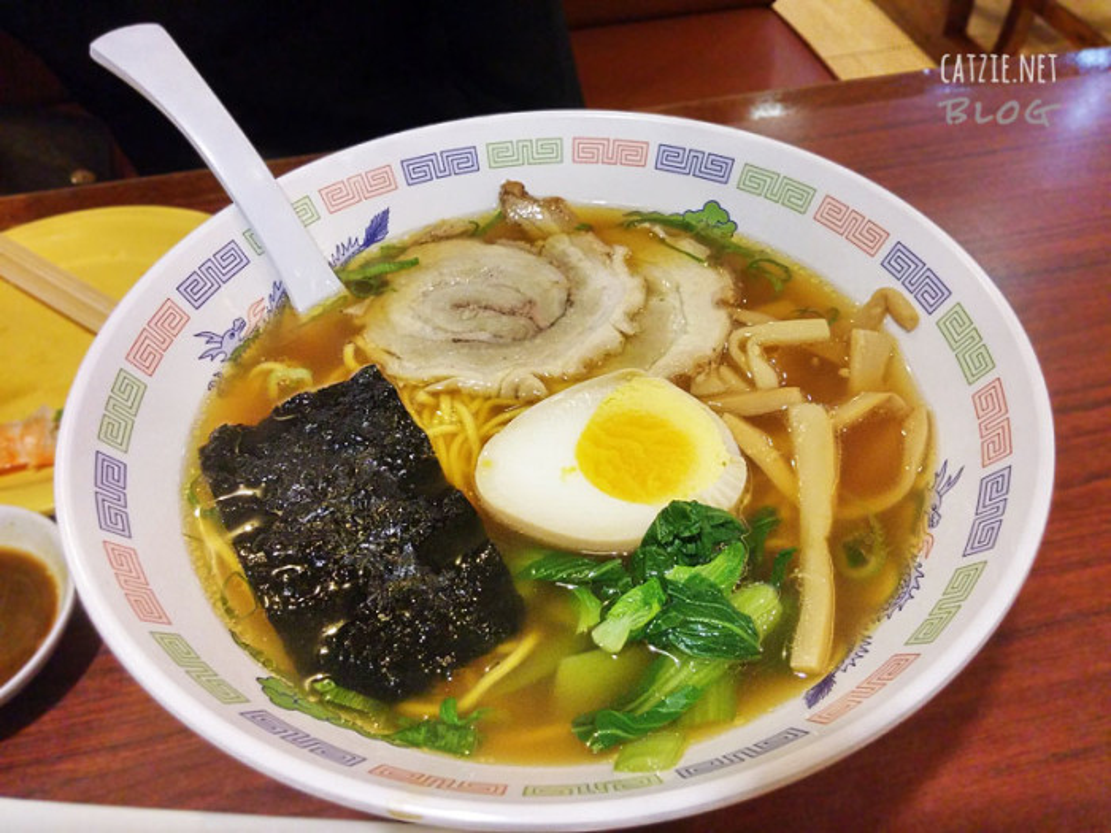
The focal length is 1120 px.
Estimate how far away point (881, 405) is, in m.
0.266
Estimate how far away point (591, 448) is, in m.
0.260
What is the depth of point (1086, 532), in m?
0.266
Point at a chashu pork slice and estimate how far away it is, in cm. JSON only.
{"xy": [503, 314], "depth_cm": 30.2}
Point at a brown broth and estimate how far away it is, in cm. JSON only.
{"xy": [548, 608], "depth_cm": 24.3}
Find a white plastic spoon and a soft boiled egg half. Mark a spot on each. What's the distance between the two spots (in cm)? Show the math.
White plastic spoon: at (219, 151), depth ≈ 29.1 cm
Soft boiled egg half: at (608, 462), depth ≈ 25.7 cm
Difference across the image ≈ 12.7 cm
Depth difference = 29.1 − 25.7 = 3.4 cm
Total distance = √(difference across the image² + depth difference²) = √(12.7² + 3.4²) = 13.1 cm
